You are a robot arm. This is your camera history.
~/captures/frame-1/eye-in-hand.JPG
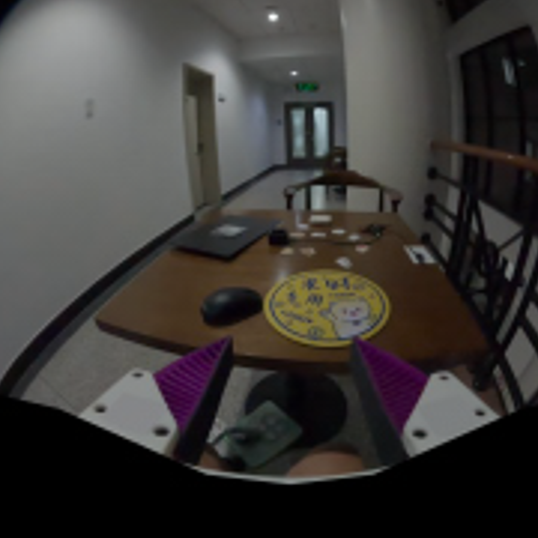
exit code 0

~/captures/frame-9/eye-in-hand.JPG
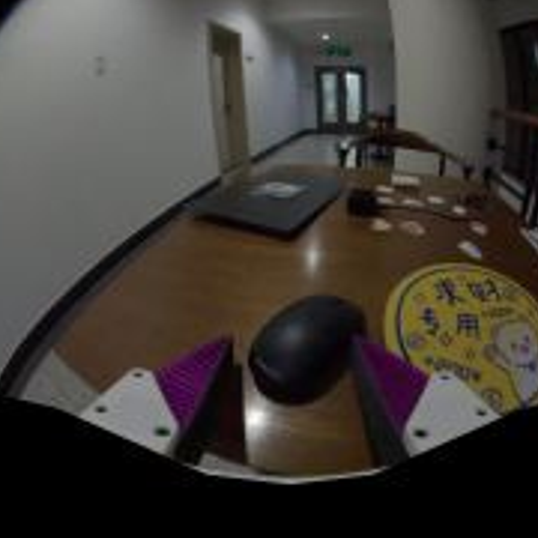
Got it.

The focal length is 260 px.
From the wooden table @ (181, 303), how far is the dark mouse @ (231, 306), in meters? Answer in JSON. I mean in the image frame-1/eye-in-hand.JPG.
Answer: {"value_m": 0.12}
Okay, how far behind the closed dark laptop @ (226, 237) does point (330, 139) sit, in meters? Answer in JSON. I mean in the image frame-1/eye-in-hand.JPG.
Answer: {"value_m": 5.73}
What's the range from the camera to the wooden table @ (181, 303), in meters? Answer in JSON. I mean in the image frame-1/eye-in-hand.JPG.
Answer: {"value_m": 0.48}
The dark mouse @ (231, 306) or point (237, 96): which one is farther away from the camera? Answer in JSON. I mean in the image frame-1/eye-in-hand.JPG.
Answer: {"value": "point (237, 96)"}
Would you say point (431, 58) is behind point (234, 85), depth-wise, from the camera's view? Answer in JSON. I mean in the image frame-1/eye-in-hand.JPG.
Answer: {"value": false}
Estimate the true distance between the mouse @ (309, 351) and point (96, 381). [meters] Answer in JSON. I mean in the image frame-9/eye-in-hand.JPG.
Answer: {"value_m": 0.19}
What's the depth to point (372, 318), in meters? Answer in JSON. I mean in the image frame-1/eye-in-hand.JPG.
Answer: {"value_m": 0.40}
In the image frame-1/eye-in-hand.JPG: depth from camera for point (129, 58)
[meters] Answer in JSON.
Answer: {"value_m": 1.47}
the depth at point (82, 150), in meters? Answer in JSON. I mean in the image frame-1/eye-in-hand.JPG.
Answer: {"value_m": 1.41}
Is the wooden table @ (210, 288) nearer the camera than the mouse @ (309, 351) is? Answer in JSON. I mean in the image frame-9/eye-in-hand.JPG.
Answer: {"value": false}
